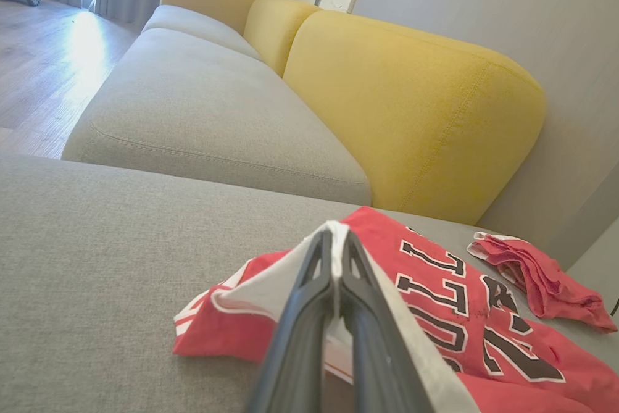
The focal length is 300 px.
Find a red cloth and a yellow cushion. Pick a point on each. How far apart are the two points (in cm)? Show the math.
Red cloth: pixel (560, 298), depth ≈ 36.7 cm
Yellow cushion: pixel (428, 104), depth ≈ 63.2 cm
Offset across the image ≈ 34.7 cm
Depth offset = 63.2 - 36.7 = 26.5 cm
Distance = √(offset across the image² + depth offset²) = √(34.7² + 26.5²) = 43.7 cm
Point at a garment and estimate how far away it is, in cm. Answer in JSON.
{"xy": [535, 380], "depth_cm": 22.8}
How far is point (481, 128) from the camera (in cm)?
61.3
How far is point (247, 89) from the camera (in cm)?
81.0
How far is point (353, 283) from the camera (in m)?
0.080
